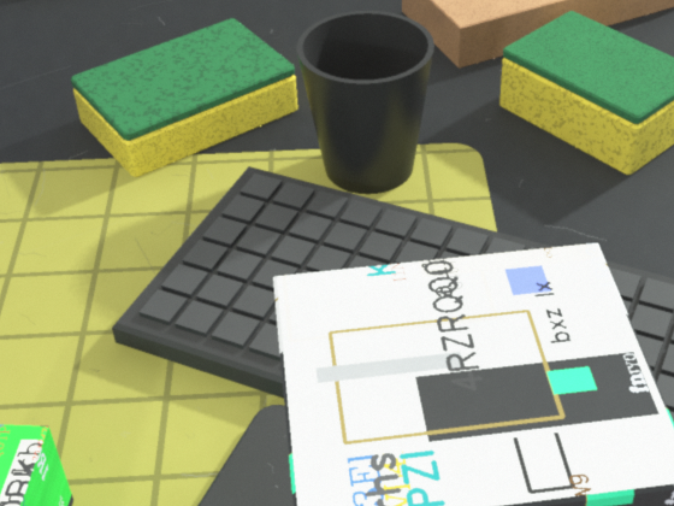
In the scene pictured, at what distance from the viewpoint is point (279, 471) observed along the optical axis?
453 mm

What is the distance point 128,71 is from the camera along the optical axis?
638mm

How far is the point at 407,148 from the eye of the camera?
582mm

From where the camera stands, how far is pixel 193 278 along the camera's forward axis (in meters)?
0.528

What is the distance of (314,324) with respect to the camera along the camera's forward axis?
9.73 inches

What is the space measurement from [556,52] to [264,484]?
0.309m

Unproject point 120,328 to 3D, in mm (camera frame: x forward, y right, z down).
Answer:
(511, -98, 34)

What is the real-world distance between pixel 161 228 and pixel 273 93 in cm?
11.0

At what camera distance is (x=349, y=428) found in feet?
0.738

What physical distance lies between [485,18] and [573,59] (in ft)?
0.259

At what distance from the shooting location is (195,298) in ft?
1.713

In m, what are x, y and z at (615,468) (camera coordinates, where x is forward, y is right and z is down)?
(0.214, 0.054, 0.042)

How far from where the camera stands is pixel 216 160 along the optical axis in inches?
24.55

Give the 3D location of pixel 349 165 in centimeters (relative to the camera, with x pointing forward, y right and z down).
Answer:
(58.2, 0.7, -4.6)

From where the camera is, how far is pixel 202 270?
536 millimetres
